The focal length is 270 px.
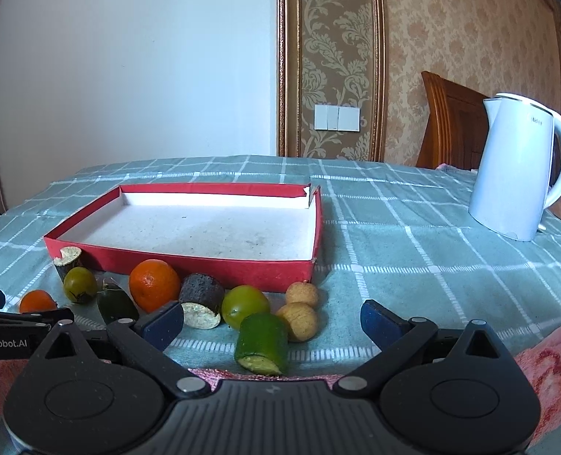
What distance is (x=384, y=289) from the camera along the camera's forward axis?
23.2cm

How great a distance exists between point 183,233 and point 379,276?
0.739 feet

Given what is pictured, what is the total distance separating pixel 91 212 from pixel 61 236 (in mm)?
69

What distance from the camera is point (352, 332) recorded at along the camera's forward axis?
18.7cm

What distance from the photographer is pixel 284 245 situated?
0.296 m

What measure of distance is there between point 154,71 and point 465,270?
3.243 ft

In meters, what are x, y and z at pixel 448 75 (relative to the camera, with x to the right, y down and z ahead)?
(0.766, -0.698, 0.940)

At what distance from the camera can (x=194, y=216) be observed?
13.98 inches

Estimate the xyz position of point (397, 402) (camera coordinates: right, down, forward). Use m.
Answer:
(0.025, 0.037, 0.046)

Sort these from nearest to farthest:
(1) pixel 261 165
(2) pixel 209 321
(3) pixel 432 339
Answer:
(3) pixel 432 339 → (2) pixel 209 321 → (1) pixel 261 165

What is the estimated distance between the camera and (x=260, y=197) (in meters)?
0.383

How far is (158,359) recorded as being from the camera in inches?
2.44

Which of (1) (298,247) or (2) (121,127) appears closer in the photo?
(1) (298,247)

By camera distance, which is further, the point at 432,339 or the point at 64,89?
the point at 64,89

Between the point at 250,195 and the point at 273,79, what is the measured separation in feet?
2.031

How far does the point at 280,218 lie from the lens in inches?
13.91

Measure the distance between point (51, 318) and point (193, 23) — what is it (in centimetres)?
95.8

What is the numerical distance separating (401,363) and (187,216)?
1.102ft

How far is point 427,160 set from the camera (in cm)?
99.6

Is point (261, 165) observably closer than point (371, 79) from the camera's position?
Yes

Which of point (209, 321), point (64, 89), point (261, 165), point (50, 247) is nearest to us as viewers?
point (209, 321)

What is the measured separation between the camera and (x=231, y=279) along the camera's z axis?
222 mm

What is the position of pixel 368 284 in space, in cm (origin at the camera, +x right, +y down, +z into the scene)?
(8.0, 5.1, 24.0)
